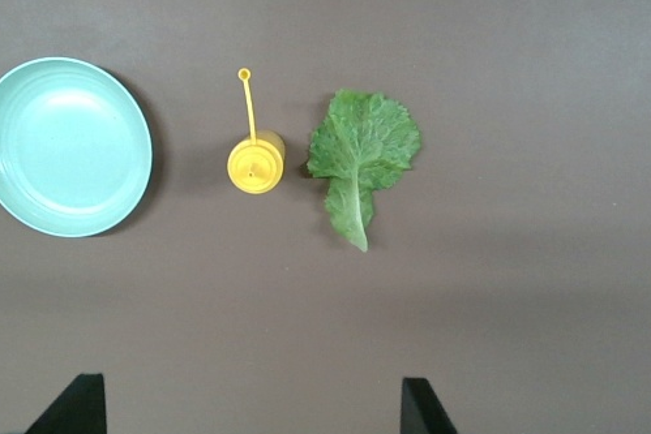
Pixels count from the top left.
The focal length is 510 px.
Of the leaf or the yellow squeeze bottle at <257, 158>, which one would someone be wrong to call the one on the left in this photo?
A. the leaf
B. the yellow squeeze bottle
A. the leaf
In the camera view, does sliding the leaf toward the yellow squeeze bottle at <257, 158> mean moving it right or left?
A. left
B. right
A. left
